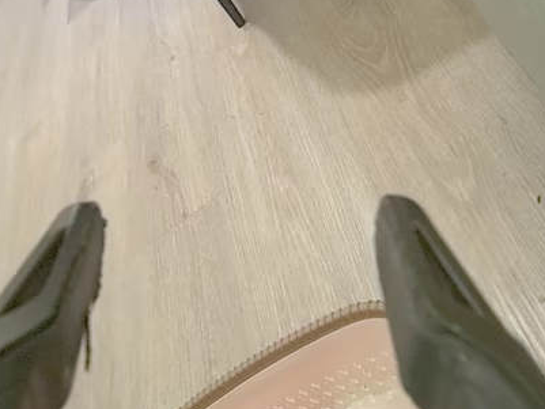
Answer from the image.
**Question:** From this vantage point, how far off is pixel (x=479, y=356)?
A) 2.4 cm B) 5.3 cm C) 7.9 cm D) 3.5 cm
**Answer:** C) 7.9 cm

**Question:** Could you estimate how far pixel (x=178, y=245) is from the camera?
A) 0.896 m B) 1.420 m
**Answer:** A) 0.896 m

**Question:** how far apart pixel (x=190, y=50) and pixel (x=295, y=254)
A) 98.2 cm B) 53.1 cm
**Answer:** B) 53.1 cm

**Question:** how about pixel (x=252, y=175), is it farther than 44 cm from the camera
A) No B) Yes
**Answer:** B) Yes

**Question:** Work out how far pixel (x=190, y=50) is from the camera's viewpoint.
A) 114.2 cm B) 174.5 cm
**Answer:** A) 114.2 cm

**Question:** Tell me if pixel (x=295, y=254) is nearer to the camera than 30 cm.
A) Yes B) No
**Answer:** B) No

